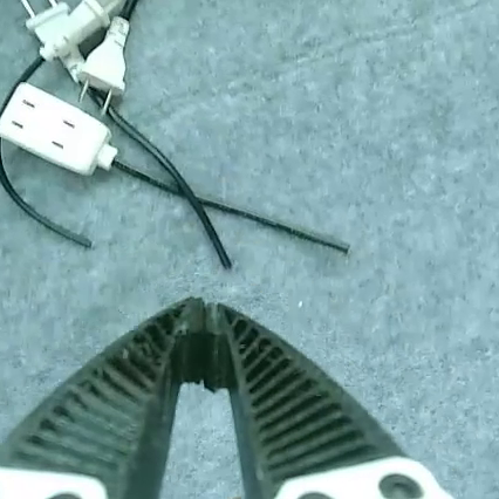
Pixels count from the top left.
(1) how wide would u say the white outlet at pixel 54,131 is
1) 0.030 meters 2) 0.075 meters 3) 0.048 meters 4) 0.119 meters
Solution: 1
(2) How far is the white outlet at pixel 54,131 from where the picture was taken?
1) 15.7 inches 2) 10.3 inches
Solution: 2
